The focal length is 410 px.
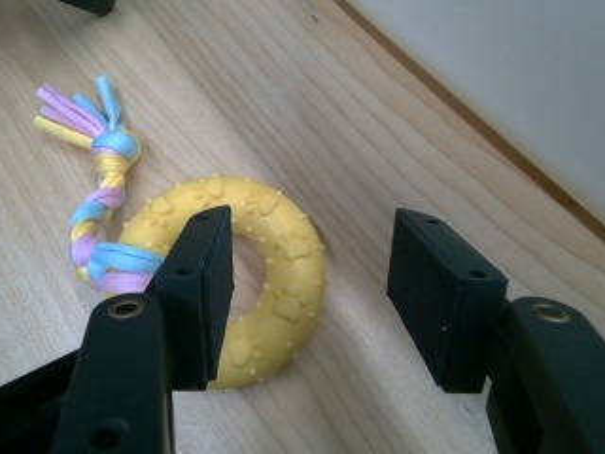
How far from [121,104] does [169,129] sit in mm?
25

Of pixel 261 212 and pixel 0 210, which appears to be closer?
pixel 261 212

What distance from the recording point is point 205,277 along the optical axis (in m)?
0.074

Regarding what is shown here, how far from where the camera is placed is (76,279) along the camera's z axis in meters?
0.142

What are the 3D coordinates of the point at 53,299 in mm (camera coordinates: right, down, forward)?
(-87, 26, 139)

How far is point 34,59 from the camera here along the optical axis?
0.179 m

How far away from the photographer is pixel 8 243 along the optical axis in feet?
0.481

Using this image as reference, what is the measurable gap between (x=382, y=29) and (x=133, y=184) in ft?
0.388

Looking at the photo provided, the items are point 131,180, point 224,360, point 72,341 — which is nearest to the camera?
point 224,360

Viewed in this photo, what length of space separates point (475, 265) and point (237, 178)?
0.082 metres

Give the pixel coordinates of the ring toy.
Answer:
(290, 258)

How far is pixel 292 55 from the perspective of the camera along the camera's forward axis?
0.178 m

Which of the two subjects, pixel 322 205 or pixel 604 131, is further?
pixel 322 205

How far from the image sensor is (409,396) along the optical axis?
12.9 cm

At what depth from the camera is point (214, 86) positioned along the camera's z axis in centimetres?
17.3

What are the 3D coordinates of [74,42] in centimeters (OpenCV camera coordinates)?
(-10.5, -8.5, 18.2)

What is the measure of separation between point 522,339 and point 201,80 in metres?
0.155

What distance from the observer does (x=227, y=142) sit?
162 millimetres
